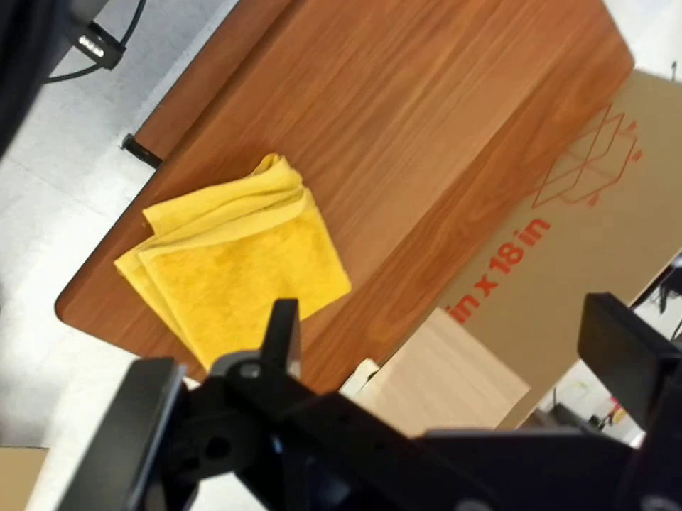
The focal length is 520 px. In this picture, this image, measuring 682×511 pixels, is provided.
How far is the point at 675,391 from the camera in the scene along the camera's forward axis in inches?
3.80

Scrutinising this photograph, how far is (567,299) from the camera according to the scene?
524mm

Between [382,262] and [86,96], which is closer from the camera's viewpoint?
[382,262]

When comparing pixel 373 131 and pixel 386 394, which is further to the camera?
pixel 386 394

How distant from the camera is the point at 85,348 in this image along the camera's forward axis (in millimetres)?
1244

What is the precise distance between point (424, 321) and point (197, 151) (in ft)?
1.061

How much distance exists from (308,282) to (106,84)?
790 millimetres

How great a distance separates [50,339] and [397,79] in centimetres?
107.7

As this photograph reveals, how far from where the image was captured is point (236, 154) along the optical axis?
462 millimetres

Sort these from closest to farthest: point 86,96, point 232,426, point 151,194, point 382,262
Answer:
point 232,426 → point 151,194 → point 382,262 → point 86,96

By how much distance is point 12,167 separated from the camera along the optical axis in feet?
3.459

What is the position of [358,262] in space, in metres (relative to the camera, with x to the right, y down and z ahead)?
(0.019, 0.007, 0.550)

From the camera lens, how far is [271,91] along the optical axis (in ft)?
1.473

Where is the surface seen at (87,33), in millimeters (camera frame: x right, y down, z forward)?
(-208, -182, 434)

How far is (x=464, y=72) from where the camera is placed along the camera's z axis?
508 mm

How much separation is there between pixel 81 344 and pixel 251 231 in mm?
972

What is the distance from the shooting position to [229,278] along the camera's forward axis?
476 mm

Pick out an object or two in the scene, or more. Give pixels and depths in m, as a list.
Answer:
- table [394,142]: 0.508 m
